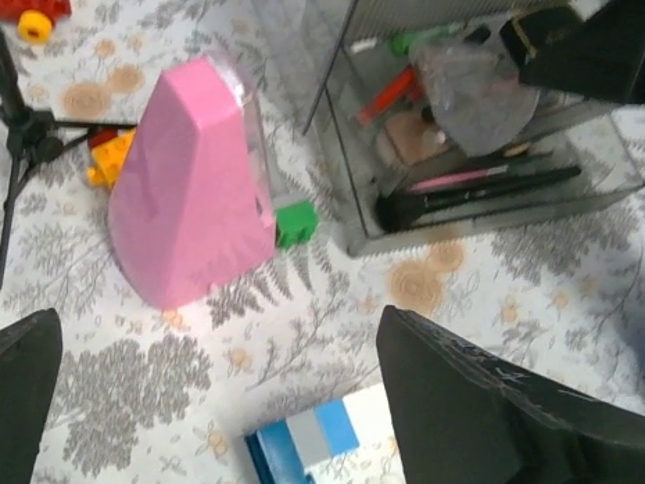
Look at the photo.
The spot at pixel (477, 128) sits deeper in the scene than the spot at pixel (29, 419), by 33.9 cm.
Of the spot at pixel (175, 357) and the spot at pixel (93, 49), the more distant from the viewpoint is the spot at pixel (93, 49).
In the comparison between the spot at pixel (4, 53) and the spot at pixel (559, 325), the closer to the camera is the spot at pixel (4, 53).
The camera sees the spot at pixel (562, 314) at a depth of 51.4 cm.
